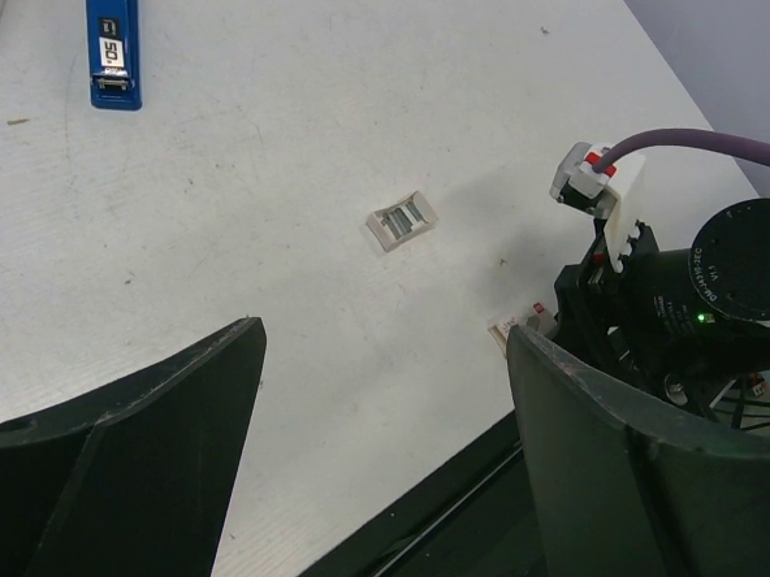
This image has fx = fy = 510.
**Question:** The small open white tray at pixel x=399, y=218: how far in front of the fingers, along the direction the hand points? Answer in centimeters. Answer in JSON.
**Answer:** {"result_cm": 22.2}

